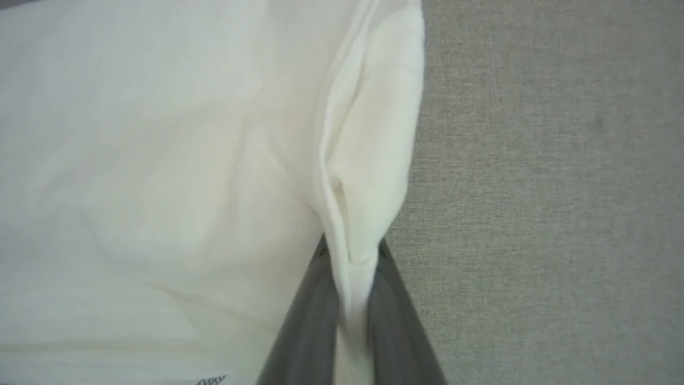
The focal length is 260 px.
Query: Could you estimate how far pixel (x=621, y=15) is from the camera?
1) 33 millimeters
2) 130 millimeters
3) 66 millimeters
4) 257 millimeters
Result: 2
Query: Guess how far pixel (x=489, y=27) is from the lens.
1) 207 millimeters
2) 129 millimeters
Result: 2
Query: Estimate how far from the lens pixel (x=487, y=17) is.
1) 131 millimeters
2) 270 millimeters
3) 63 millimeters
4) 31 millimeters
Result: 1
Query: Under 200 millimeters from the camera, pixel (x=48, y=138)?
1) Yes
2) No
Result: 1
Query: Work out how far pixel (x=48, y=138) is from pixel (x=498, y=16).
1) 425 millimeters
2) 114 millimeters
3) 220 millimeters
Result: 3
